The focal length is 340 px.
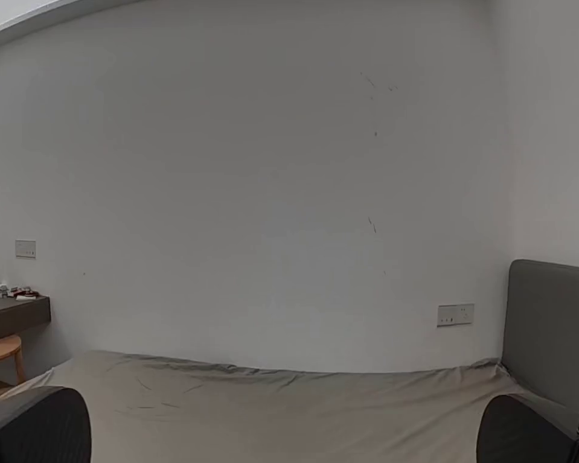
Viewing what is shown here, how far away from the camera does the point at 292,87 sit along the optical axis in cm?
143.6

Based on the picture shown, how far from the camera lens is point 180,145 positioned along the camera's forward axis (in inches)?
57.99

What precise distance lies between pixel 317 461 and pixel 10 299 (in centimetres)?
162.4

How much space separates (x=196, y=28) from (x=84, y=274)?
1350 mm

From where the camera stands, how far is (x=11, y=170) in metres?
1.55

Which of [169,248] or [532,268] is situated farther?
[169,248]

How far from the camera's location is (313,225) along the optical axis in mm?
1430

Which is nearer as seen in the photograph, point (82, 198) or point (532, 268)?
point (532, 268)

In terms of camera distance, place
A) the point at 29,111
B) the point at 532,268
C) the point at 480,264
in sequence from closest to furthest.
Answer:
the point at 532,268 → the point at 480,264 → the point at 29,111

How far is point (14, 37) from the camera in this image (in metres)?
1.56

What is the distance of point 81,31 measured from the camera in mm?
1527

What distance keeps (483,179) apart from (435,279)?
1.635 feet

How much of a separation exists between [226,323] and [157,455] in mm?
712

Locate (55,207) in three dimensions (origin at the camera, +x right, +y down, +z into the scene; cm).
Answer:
(-122.1, -11.7, 152.6)

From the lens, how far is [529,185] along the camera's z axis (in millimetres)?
1234

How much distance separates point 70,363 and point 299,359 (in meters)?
1.05

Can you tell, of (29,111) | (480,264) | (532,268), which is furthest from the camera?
(29,111)

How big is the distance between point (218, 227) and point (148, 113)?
65.9 centimetres

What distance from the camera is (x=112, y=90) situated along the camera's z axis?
1503 mm

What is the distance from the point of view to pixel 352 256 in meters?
1.42

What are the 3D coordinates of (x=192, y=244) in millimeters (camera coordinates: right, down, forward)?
(-424, 59, 1469)

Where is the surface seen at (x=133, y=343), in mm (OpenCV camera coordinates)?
(-748, 545, 1491)
